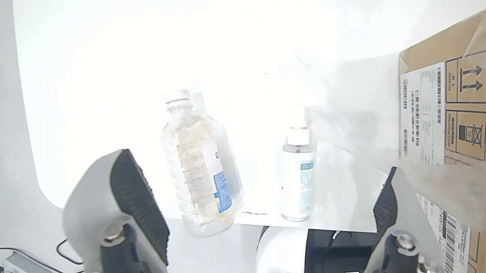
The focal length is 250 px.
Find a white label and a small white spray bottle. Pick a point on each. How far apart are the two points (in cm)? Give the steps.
White label: at (422, 102), depth ≈ 23.1 cm
Small white spray bottle: at (299, 152), depth ≈ 29.9 cm
Difference across the image ≈ 11.7 cm
Depth difference = 29.9 − 23.1 = 6.8 cm
Total distance = √(difference across the image² + depth difference²) = √(11.7² + 6.8²) = 13.5 cm
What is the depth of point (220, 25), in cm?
31.1
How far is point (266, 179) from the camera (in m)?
0.34
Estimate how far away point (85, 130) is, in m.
0.37
